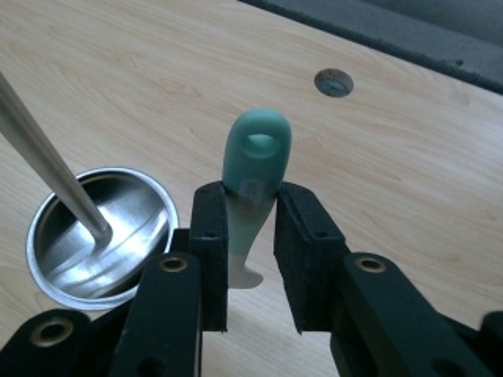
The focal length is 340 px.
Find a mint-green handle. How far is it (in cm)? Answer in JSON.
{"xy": [260, 135], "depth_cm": 9.3}
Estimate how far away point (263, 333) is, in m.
0.29
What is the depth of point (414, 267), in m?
0.32
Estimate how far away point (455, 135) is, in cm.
39.3
